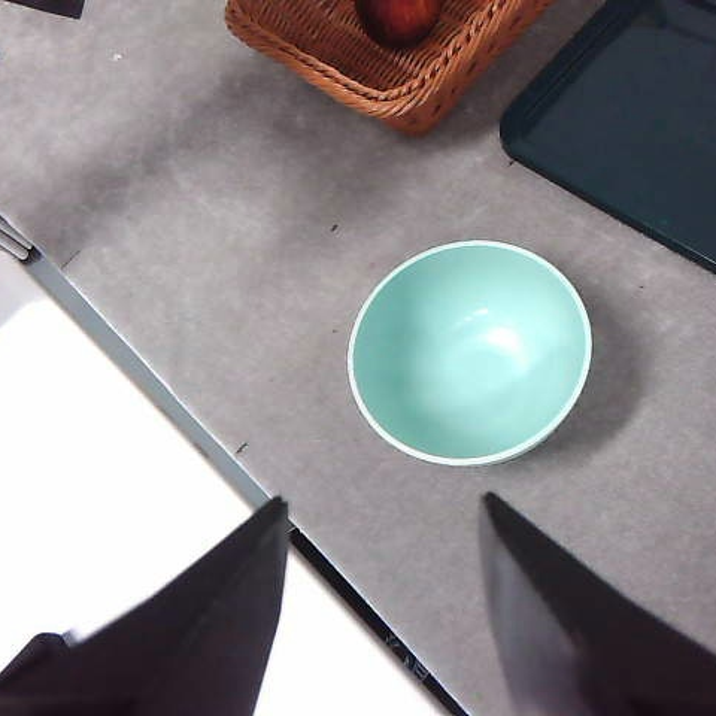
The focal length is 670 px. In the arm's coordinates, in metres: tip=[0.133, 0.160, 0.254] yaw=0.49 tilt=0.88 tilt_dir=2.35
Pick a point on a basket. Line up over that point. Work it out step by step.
Basket: at (384, 67)
Going straight down, the gripper lands at: (539, 628)
Error right in the image: about -0.071 m
Error up in the image: about 0.375 m
Image right, in the arm's axes = (cos(yaw), sin(yaw)) = (cos(0.49), sin(0.49)) = (0.882, 0.471)
Image up, in the arm's axes = (-sin(yaw), cos(yaw)) = (-0.471, 0.882)
Move = error right * image right + error up * image up = -0.071 * (0.882, 0.471) + 0.375 * (-0.471, 0.882) = (-0.239, 0.297) m
Goal = tip + move = (0.133, 0.160) + (-0.239, 0.297) = (-0.106, 0.457) m
Length of the move = sqrt((-0.239)^2 + 0.297^2) = 0.381 m
Lined up before the move (within 0.02 m)? 0.381 >= 0.02, so no
